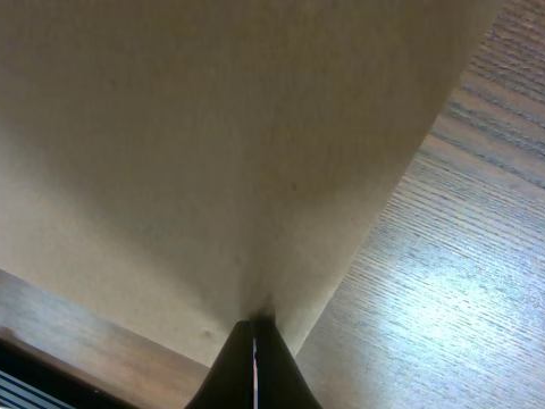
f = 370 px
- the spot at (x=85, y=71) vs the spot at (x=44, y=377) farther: the spot at (x=44, y=377)
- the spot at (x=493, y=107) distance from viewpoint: 15.0 centimetres
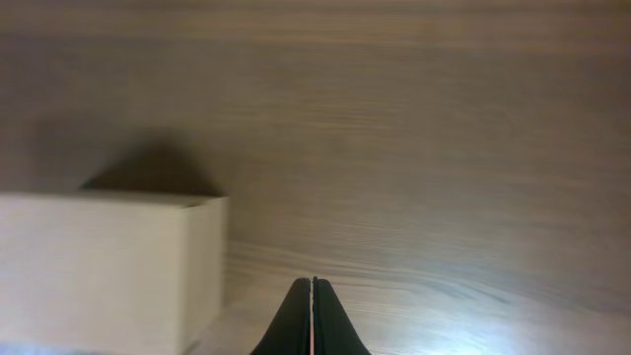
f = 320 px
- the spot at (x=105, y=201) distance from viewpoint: 28.3 centimetres
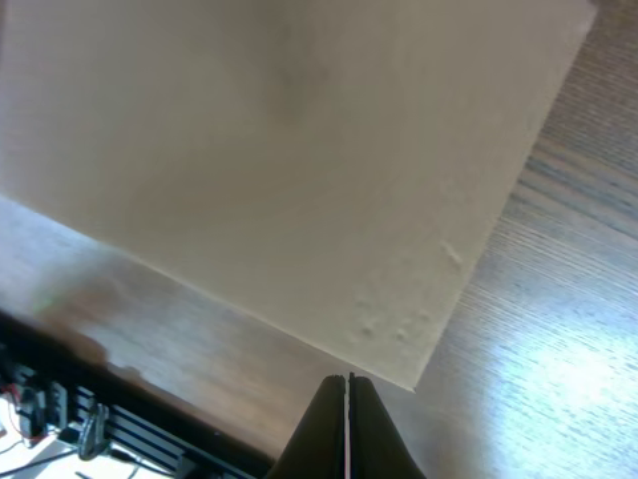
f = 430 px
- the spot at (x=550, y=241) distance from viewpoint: 24.1 centimetres
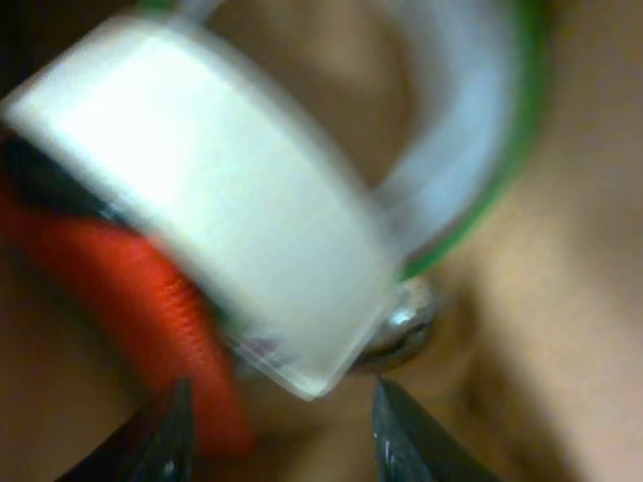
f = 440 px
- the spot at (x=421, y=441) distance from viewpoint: 6.7 centimetres
